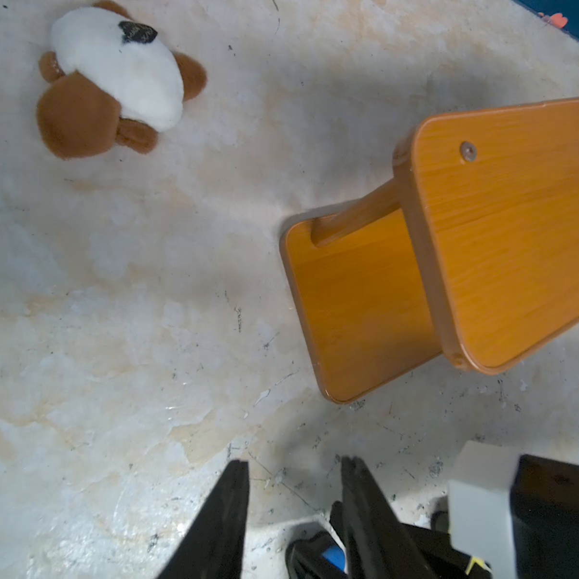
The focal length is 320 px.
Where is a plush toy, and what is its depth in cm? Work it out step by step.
Location: (117, 93)
Opposite edges: (54, 153), (150, 27)
Size in pixels = √((150 - 54)² + (153 - 27)²) = 158 px
True size ≈ 9.2 cm
Distance from the camera = focal length × true size / size in pixels = 320 × 9.2 / 158 = 18.6 cm
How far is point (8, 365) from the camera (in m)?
0.181
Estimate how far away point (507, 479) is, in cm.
10.9
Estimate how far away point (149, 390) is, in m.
0.207
